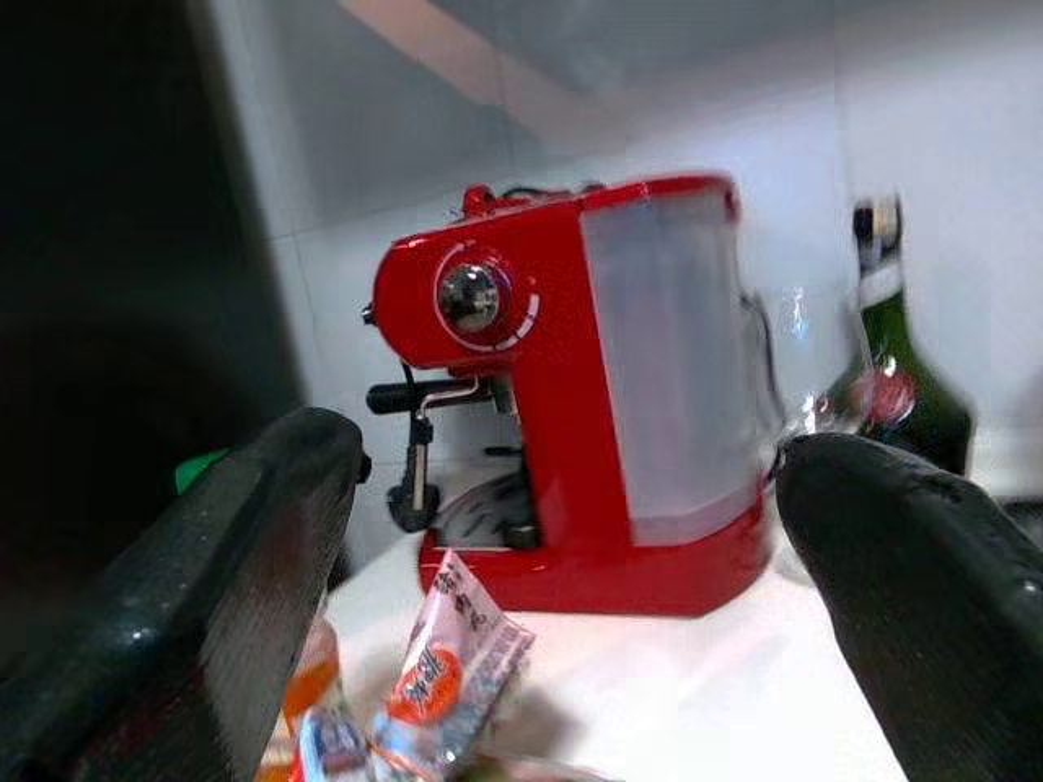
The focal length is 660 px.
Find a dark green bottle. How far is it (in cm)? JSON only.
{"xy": [888, 359], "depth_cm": 42.9}
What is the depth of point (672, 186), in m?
0.377
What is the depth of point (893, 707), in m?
0.078
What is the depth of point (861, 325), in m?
0.440
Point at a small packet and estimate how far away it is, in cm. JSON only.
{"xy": [450, 668], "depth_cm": 23.7}
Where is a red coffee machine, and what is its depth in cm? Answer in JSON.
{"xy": [572, 393], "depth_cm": 39.6}
